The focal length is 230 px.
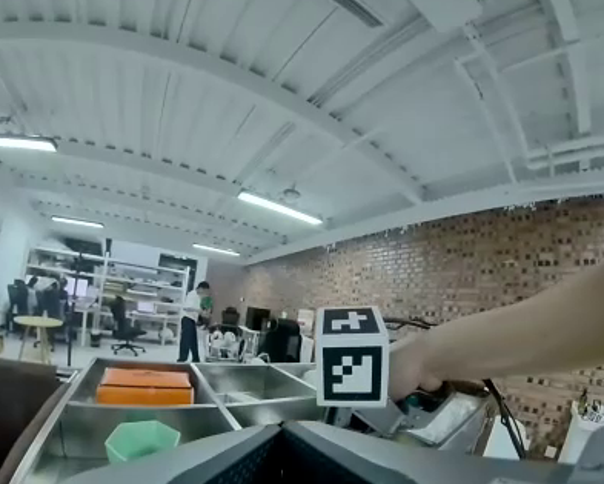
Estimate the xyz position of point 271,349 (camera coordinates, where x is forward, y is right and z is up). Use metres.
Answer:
(2.211, -0.306, -1.113)

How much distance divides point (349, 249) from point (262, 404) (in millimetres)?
3217

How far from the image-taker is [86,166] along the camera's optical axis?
2.553 meters

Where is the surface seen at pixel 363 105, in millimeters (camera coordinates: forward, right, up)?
(1825, 502, 1110)

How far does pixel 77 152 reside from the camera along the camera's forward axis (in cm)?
208.3

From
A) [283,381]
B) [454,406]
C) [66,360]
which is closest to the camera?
[454,406]

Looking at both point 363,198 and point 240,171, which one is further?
point 363,198

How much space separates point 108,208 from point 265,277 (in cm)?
348.1

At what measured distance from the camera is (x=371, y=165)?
2267 millimetres

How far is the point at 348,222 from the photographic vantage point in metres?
3.554

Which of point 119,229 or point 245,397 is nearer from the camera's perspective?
point 245,397

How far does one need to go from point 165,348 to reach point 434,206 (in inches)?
197.02

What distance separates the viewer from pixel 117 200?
130.70 inches

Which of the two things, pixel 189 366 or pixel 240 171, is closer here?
pixel 189 366

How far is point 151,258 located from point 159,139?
258.3 cm

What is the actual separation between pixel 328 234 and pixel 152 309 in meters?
3.634

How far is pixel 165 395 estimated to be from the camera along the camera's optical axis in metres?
0.261

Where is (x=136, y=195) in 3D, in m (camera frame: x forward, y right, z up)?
(3.505, -2.821, 0.936)

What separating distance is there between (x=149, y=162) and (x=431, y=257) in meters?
3.479

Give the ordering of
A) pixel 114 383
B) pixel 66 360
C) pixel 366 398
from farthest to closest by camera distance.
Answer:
pixel 66 360
pixel 114 383
pixel 366 398

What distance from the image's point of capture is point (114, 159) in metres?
2.337

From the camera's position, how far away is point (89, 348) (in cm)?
268.6

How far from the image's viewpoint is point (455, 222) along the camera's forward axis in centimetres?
234.4
